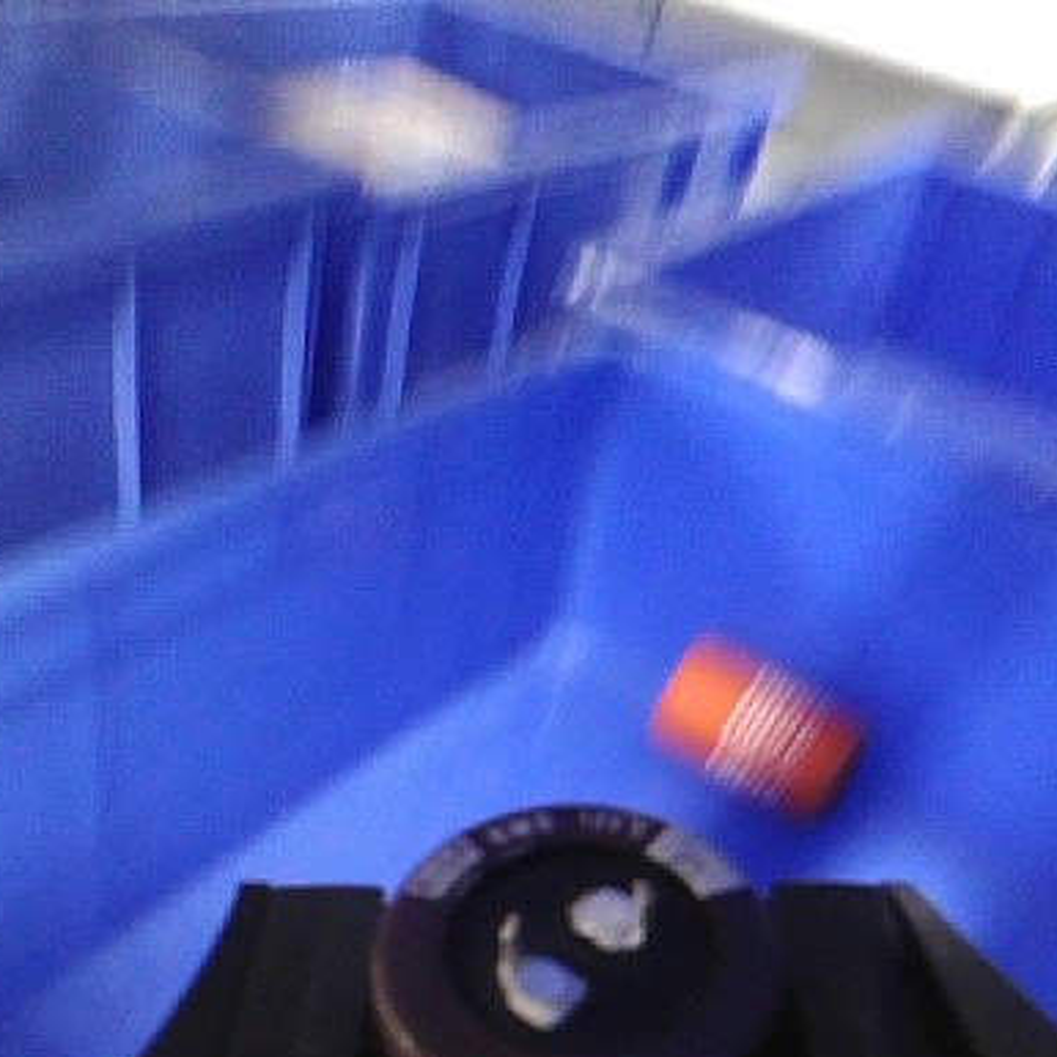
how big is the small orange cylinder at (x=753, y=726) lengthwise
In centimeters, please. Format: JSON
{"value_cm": 8.1}

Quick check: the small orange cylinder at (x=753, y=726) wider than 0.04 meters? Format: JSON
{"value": true}

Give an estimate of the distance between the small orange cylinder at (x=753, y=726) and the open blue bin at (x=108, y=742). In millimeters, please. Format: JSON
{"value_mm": 246}

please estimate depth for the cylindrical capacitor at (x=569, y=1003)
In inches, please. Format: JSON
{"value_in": 3.7}

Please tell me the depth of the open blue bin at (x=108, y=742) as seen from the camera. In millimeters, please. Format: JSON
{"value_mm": 399}

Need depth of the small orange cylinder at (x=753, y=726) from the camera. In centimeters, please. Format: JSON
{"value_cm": 53.5}

